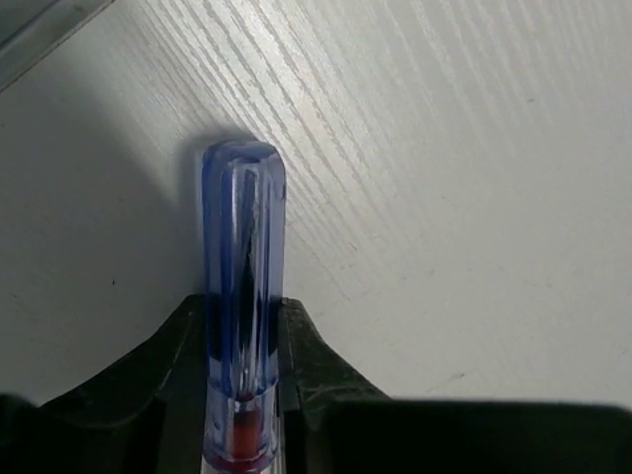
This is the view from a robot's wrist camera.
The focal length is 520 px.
10 centimeters: is the screwdriver handle located at (242, 262) farther than that from the camera? Return JSON.
=> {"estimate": true}
I want to know how far the screwdriver handle located at (242, 262) is from the spot at (586, 20). I need it in cm. Return JSON.
=> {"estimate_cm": 12.1}
Estimate depth: the spot at (409, 284). I need it in cm. Return JSON.
=> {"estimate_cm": 17.3}
Give the 3D distance separating the spot at (446, 37) and the spot at (409, 284). I need it in cm. Return JSON.
=> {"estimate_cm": 7.5}
So how much further back is the spot at (474, 395) than the spot at (446, 37), then in cm? Return JSON.
=> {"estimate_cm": 6.3}
Need depth of the spot at (304, 225) from the camera. I need it in cm. Return JSON.
=> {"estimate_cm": 15.0}
